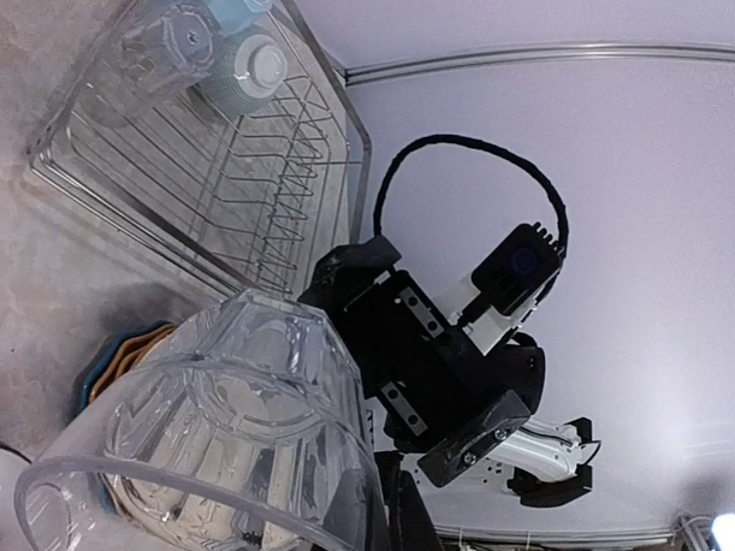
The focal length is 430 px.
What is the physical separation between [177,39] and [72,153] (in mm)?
129

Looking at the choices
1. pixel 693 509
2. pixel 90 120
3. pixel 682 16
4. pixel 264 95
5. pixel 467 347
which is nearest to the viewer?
pixel 467 347

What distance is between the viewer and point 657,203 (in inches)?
26.63

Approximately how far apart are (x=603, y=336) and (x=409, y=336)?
650mm

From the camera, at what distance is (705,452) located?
0.631 meters

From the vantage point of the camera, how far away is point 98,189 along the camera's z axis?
1.013 feet

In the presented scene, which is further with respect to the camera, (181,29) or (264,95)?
(264,95)

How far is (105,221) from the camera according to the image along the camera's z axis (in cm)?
31.7

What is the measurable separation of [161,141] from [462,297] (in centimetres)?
32.6

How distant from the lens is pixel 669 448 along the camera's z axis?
663 millimetres

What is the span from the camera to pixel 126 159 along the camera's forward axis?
337 mm

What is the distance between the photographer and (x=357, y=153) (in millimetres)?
635

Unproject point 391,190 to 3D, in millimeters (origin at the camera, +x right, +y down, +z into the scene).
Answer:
(50, -176, 871)

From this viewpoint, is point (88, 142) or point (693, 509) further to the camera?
point (693, 509)

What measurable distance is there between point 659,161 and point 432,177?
0.468m

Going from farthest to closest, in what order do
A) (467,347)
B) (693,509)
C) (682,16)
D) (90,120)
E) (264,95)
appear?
(693,509), (682,16), (264,95), (90,120), (467,347)

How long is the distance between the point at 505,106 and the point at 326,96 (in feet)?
1.371

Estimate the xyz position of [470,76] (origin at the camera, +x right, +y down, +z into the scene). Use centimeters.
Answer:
(21.5, -41.5, 80.3)

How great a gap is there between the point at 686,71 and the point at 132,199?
981mm

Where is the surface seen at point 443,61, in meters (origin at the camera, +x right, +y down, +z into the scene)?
(0.158, -0.446, 0.803)

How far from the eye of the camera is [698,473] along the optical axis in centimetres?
63.3

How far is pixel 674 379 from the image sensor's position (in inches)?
26.20

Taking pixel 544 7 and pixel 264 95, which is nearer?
pixel 264 95
